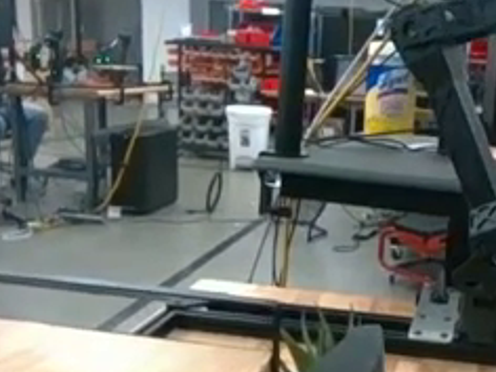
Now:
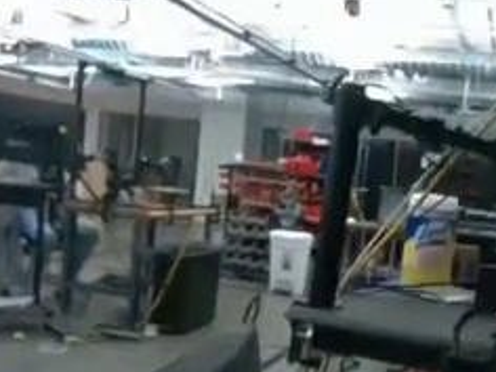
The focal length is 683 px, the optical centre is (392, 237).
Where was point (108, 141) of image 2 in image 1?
[43, 21]
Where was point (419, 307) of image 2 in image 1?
[385, 154]
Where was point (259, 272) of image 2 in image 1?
[218, 150]
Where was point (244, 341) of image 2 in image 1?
on the gripper
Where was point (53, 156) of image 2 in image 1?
out of view
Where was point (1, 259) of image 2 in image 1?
out of view
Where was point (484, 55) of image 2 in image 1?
out of view
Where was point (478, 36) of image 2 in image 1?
out of view
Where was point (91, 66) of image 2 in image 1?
out of view
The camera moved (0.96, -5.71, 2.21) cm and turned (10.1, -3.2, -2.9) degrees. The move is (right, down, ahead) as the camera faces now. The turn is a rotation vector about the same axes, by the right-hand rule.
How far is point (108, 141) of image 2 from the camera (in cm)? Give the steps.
Match in image 1: (43, 21)
Lens distortion: small
Corrected for the turn = (43, 21) rotated by (-10.1, 3.2, 2.9) degrees = (110, 136)
Shift in y = 136 - 141 = -5 px, too small to triangulate
Depth: about 457.7 cm
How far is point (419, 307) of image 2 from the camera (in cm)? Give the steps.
Match in image 1: (385, 154)
Lens distortion: small
Corrected for the turn = (385, 154) rotated by (-10.1, 3.2, 2.9) degrees = (424, 276)
Shift in y = 276 - 307 = -31 px
Pixels from centre = 276 - 237 = 39 px
Depth = (focal length * move down - pixels from centre * move ahead) / shift = (683 * (-5.71) - 39 * 2.21) / (-31) = (-3899.93 - 86.19) / (-31) = -3986.12 / (-31) = 128.6 cm
